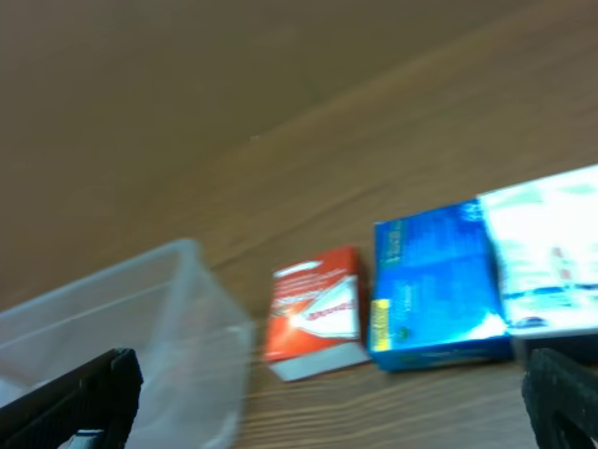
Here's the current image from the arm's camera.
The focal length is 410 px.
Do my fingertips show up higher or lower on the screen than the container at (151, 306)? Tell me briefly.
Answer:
In the image, the fingertips appear lower than the container at (151, 306).
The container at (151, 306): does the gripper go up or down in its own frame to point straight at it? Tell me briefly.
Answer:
Go down.
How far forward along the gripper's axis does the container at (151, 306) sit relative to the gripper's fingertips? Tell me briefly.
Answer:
The container at (151, 306) is 22.3 cm ahead.
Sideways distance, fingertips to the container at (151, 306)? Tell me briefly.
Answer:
Should be 15.8 cm to the left.
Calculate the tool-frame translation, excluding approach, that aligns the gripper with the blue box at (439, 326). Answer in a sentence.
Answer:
Move the gripper 6.3 cm to the right and 7.6 cm down.
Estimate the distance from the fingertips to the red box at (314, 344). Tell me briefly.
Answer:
About 17.0 cm straight-line.
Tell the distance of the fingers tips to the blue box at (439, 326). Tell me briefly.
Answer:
14.9 cm in a straight line.
